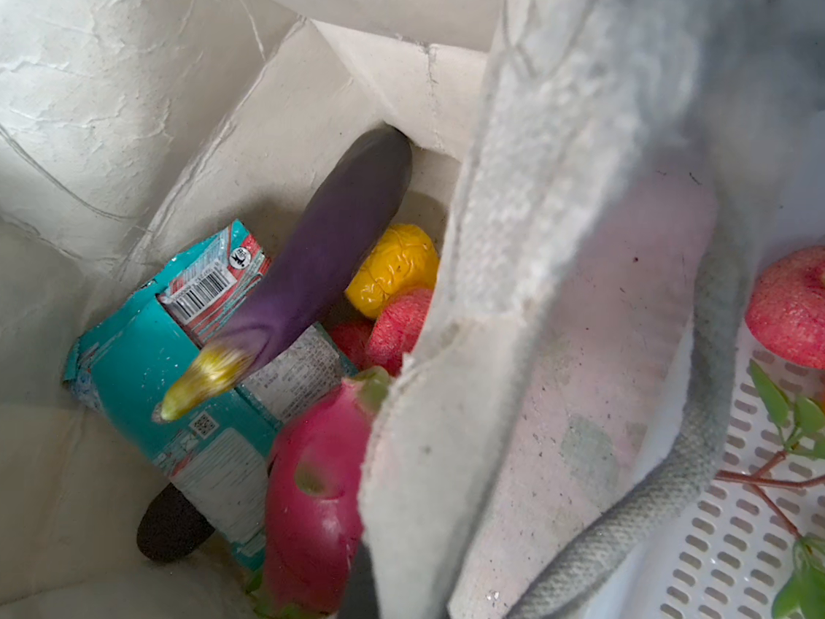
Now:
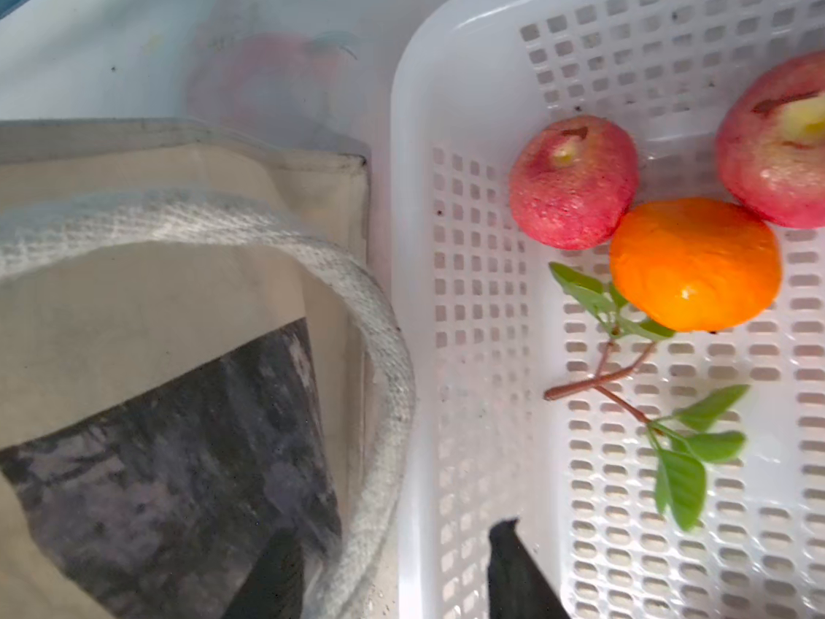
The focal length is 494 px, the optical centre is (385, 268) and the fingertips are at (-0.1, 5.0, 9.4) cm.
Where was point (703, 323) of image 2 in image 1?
out of view
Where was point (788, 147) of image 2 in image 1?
out of view
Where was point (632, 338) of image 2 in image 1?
[798, 459]
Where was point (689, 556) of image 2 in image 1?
out of view
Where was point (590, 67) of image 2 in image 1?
out of view
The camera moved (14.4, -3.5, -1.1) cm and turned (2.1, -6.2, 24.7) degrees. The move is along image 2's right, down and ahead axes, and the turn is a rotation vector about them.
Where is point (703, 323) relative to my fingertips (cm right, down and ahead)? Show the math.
Match in image 1: out of view, so can't triangulate
Depth ~ 19.2 cm
Right of the camera ~ 12.4 cm
Down from the camera ~ 1.9 cm
From the fingertips = (right, down, depth) - fingertips = (12.4, 1.9, 19.2) - (-0.1, 5.0, 9.4) = (12.5, -3.1, 9.8) cm
Is that point where the fingertips would close? no
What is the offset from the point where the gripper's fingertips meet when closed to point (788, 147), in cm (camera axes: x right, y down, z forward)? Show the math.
Match in image 1: out of view, so can't triangulate
Depth ~ 17.6 cm
Right of the camera ~ 14.4 cm
Down from the camera ~ -4.1 cm
From the fingertips = (right, down, depth) - fingertips = (14.4, -4.1, 17.6) - (-0.1, 5.0, 9.4) = (14.5, -9.1, 8.2) cm
Is that point where the fingertips would close? no
